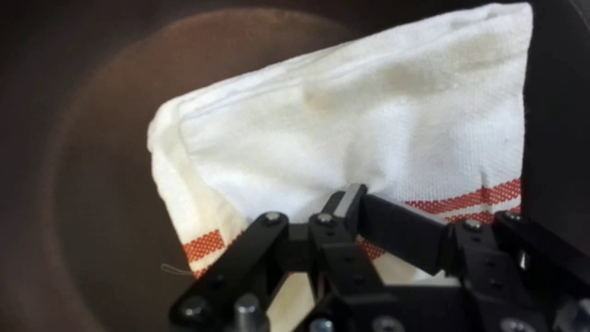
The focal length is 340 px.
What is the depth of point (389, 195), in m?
0.15
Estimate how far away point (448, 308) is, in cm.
8.4
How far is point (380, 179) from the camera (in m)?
0.15
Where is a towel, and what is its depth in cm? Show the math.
Pixel: (368, 115)
Opposite edges: (153, 177), (523, 106)
Size in the image = √((523 - 153)² + (177 - 106)²) = 377 px
Actual size ≈ 16.8 cm
Depth = focal length · actual size / size in the image = 340 · 16.8 / 377 = 15.2 cm
